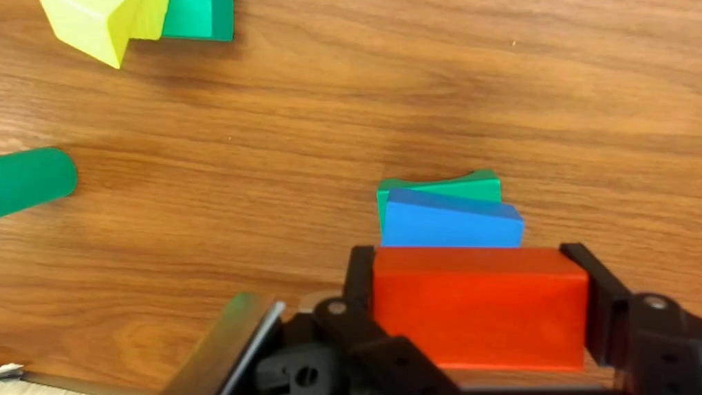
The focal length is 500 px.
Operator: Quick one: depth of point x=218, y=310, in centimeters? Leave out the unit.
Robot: 31.6
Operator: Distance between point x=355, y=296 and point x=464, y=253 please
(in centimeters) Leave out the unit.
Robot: 4.4
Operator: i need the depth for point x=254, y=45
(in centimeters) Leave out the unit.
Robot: 27.4
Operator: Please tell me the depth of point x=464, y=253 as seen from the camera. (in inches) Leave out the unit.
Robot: 6.0
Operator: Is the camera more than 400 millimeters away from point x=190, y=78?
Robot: no
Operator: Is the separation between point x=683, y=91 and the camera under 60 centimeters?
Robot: yes
